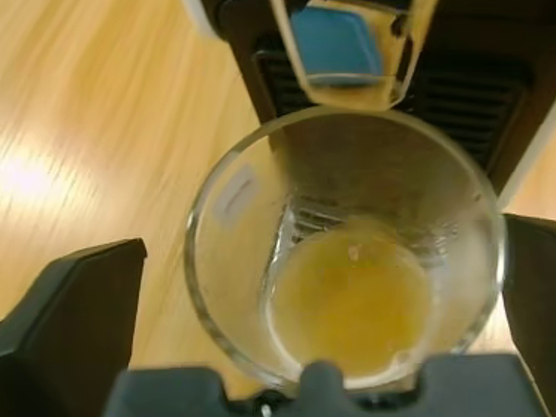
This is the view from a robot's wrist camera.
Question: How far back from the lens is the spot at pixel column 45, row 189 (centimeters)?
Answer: 26.0 centimeters.

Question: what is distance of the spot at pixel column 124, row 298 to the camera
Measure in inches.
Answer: 4.2 inches.

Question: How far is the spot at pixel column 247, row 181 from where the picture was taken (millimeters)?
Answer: 119 millimeters.

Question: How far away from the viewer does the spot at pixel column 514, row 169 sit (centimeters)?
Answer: 13.5 centimeters.

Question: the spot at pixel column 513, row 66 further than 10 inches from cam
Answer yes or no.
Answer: No.

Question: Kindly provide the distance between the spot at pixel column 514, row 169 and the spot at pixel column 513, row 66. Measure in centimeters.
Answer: 4.2 centimeters.

